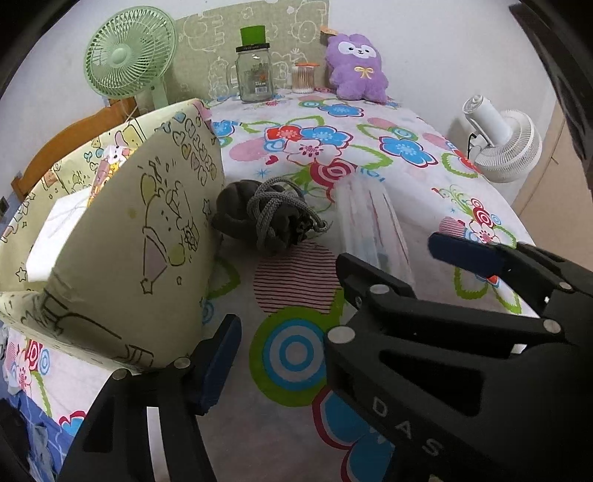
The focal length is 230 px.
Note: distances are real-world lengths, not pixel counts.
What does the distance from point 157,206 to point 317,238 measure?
11.2 cm

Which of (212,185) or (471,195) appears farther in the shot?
(471,195)

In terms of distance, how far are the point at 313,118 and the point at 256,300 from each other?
0.317 meters

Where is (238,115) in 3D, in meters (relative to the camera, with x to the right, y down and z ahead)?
(-0.112, -0.268, 0.353)

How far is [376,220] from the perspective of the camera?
0.542 feet

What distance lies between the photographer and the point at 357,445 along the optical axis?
85 millimetres

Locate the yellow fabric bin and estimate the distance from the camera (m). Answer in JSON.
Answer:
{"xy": [156, 237], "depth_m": 0.078}

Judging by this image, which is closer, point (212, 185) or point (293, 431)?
point (293, 431)

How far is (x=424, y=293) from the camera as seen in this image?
136mm

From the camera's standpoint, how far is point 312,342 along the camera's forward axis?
0.396 ft

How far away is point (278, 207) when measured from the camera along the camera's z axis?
0.128m

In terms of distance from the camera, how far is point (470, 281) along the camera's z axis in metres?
0.138

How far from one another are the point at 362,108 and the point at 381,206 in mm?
323

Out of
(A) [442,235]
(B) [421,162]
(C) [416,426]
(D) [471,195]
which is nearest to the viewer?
(C) [416,426]

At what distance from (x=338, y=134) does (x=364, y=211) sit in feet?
0.550

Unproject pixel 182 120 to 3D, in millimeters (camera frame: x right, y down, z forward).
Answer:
(-62, -75, 94)

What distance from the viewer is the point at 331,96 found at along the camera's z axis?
418 mm

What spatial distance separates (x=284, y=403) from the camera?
0.331ft
